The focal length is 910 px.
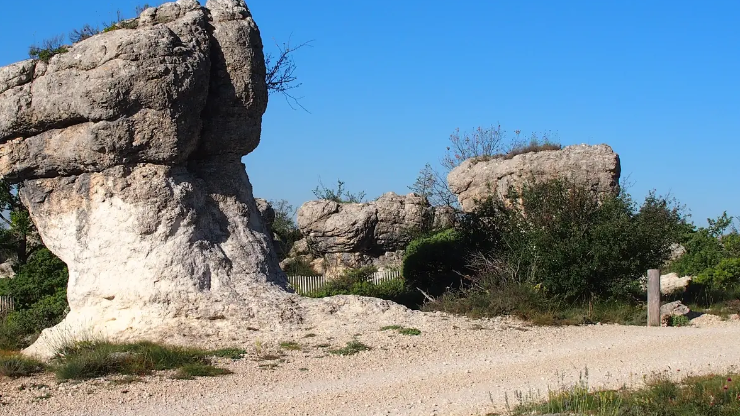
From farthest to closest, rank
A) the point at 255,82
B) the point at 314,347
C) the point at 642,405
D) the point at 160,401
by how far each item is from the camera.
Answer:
the point at 255,82, the point at 314,347, the point at 160,401, the point at 642,405

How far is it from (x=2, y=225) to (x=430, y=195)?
47.3ft

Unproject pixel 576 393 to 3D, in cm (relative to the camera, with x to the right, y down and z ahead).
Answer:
(156, 139, 687)

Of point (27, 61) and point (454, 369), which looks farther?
point (27, 61)

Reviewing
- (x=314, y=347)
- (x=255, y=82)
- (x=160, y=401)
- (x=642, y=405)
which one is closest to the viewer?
(x=642, y=405)

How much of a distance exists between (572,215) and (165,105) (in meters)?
8.47

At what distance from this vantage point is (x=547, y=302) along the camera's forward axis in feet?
55.4

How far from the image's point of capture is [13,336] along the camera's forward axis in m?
15.7

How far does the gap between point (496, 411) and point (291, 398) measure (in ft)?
7.84

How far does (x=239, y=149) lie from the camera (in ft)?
53.5

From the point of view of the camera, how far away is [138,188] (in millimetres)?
14768

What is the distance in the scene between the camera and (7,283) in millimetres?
22019

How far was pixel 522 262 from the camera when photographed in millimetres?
18169

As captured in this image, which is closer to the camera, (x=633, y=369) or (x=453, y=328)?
(x=633, y=369)

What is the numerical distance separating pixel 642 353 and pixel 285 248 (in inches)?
877

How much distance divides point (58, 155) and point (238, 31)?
11.9ft

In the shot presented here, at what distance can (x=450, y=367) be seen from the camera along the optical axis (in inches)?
467

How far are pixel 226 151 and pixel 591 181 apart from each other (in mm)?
10579

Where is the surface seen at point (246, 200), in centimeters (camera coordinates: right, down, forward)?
(-218, -13, 1621)

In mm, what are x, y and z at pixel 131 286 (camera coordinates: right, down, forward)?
(-3739, 1227, 14561)

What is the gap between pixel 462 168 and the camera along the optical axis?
25.6 metres

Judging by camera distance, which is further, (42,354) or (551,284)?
(551,284)

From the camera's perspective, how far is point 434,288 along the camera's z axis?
72.9 feet
